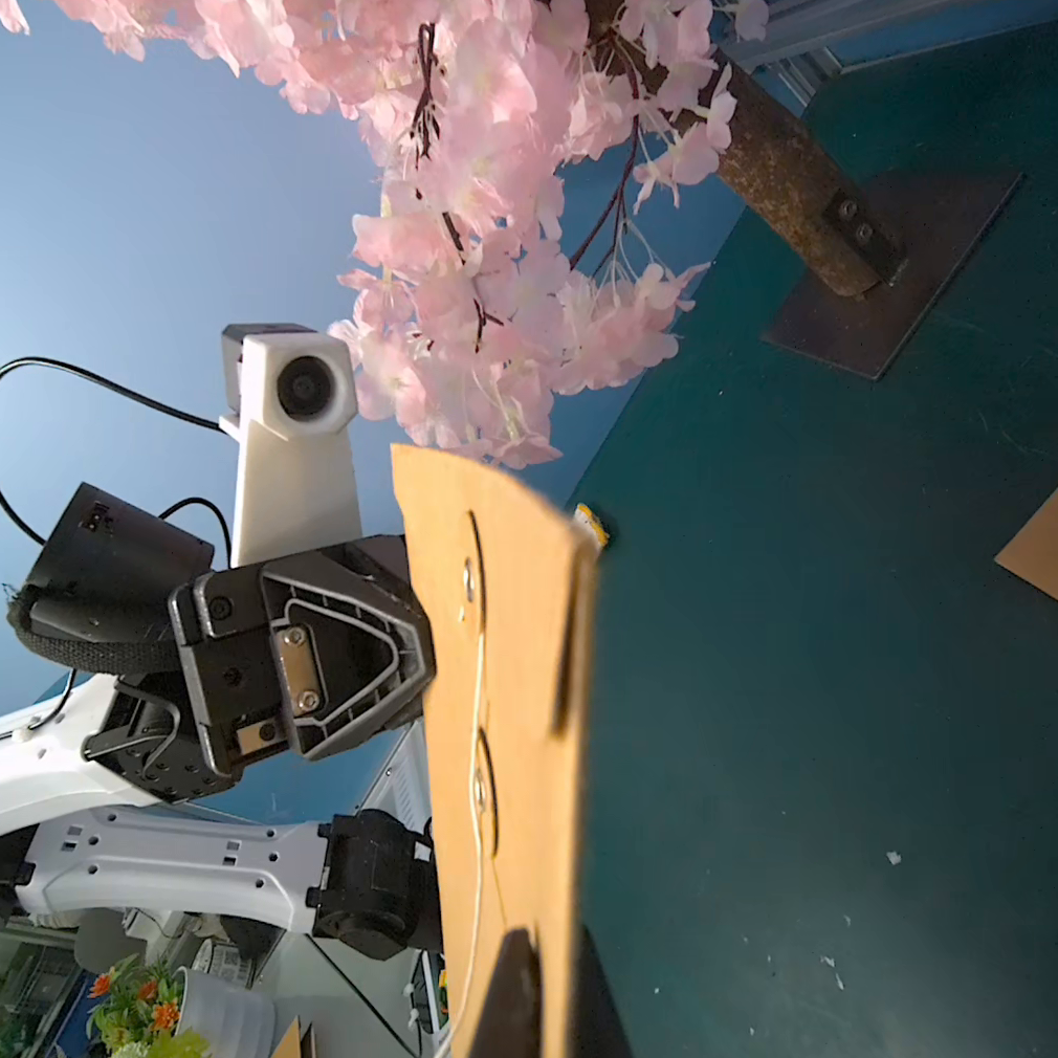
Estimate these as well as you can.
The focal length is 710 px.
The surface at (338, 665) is two hundred ninety millimetres above the table.
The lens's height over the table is three hundred sixty millimetres.
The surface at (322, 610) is three hundred three millimetres above the table.
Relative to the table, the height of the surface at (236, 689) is three hundred fourteen millimetres.
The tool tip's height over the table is two hundred ninety-five millimetres.
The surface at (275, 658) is three hundred seven millimetres above the table.
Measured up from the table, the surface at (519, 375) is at two hundred fifty-three millimetres.
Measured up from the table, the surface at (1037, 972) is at zero millimetres.
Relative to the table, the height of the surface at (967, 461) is zero millimetres.
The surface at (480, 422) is two hundred fifty-nine millimetres above the table.
